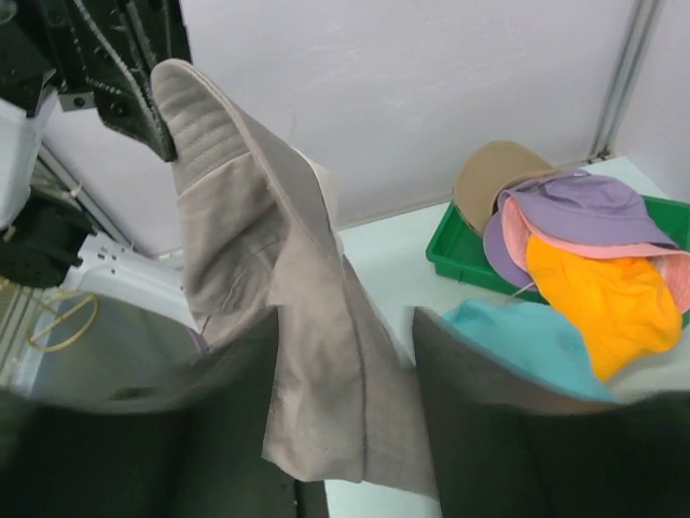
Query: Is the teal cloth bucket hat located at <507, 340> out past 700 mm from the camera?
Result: No
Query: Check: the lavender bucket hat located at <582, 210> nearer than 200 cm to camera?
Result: Yes
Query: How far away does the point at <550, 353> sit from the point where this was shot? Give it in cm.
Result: About 37.9 cm
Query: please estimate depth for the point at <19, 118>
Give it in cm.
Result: About 33.8 cm
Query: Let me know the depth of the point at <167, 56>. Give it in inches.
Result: About 8.9 in
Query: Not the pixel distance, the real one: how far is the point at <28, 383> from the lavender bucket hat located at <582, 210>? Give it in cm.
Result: About 101.4 cm
